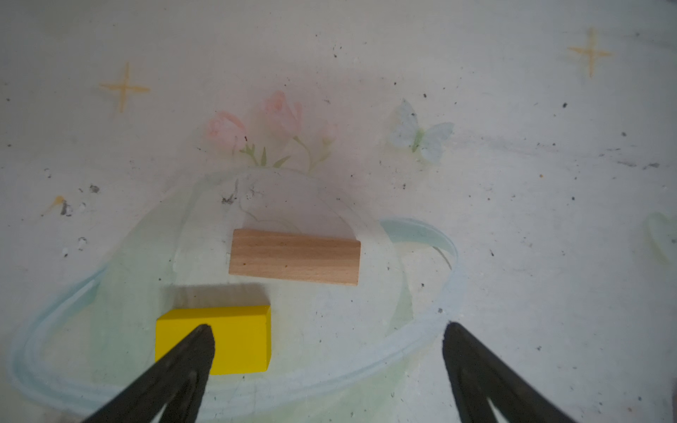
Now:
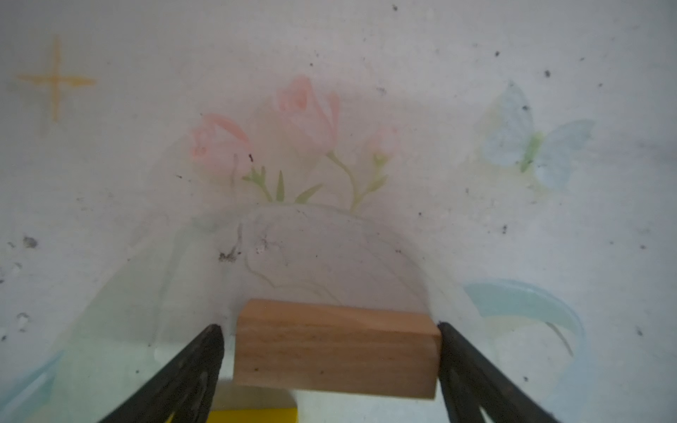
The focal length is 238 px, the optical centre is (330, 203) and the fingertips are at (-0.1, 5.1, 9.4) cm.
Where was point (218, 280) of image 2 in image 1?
[220, 216]
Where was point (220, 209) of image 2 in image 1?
[224, 170]
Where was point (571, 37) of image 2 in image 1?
[437, 76]
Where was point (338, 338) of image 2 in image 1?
[297, 243]
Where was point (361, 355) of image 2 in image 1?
[311, 254]
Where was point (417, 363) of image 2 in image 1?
[345, 260]
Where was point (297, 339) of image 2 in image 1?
[270, 244]
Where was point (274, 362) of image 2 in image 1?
[256, 259]
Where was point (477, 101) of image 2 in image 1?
[384, 109]
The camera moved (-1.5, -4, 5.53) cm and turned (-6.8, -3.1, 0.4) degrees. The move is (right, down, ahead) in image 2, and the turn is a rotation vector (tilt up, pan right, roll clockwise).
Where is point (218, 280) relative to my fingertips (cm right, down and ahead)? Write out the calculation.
In image 1: (220, 216)
Lens distortion: small
With the camera's turn undone = (220, 216) rotated by (6.8, 3.1, -0.4) degrees = (235, 188)
Shift in y = 188 - 280 = -92 px
Pixels from centre = 188 - 203 = -15 px
Depth = (focal length * move down - pixels from centre * move ahead) / shift = (238 * (-4) - (-15) * 5.53) / (-92) = (-952 - (-82.95)) / (-92) = -869.05 / (-92) = 9.4 cm
Right of the camera ≈ -4.4 cm
Down from the camera ≈ 2.9 cm
Offset = (right, down, depth) - fingertips = (-4.4, 2.9, 9.4) - (-0.1, 5.1, 9.4) = (-4.3, -2.2, 0.0) cm
If I closed now, would that point be between the fingertips? no
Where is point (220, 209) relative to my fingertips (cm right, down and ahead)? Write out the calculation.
In image 1: (224, 170)
Lens distortion: small
With the camera's turn undone = (224, 170) rotated by (6.8, 3.1, -0.4) degrees = (237, 142)
Shift in y = 142 - 209 = -67 px
Pixels from centre = 142 - 203 = -61 px
Depth = (focal length * move down - pixels from centre * move ahead) / shift = (238 * (-4) - (-61) * 5.53) / (-67) = (-952 - (-337.33)) / (-67) = -614.67 / (-67) = 9.2 cm
Right of the camera = (x - centre x) * depth / focal length = (220 - 330) * 9.2 / 238 = -4.3 cm
Down from the camera = (y - centre y) * depth / focal length = (209 - 203) * 9.2 / 238 = 0.2 cm
Offset = (right, down, depth) - fingertips = (-4.3, 0.2, 9.2) - (-0.1, 5.1, 9.4) = (-4.2, -4.9, -0.2) cm
If I closed now, would that point be between the fingertips? no
